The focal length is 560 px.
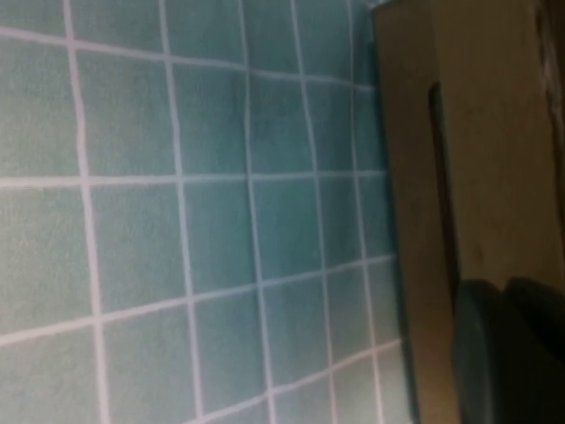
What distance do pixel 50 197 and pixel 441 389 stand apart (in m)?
0.232

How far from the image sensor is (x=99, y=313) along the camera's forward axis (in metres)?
0.216

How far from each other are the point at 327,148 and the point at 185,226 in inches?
4.58

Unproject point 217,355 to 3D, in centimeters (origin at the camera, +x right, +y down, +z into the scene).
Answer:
(-3.0, 6.6, 26.1)

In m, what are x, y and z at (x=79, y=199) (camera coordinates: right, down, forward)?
(-0.077, -0.005, 0.215)

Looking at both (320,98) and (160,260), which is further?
(320,98)

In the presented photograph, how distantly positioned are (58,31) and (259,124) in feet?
0.355

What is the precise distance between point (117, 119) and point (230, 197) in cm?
6.6

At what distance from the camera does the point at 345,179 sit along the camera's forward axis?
34.2cm

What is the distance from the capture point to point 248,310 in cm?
27.6

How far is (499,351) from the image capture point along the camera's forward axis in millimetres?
84

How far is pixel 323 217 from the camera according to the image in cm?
32.3

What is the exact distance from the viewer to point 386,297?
0.361 meters

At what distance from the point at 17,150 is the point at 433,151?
0.207 meters

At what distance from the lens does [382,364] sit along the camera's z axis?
0.348m

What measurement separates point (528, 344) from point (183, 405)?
18.7 centimetres

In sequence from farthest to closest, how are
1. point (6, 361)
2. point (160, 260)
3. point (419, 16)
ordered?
point (419, 16)
point (160, 260)
point (6, 361)

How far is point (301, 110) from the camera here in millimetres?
319

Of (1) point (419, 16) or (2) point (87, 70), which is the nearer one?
(2) point (87, 70)

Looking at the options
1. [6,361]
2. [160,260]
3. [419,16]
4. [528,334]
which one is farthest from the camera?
[419,16]

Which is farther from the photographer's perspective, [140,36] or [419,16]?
[419,16]

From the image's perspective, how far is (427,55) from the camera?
0.306m

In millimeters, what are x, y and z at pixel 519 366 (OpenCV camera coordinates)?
(33, 22, 80)
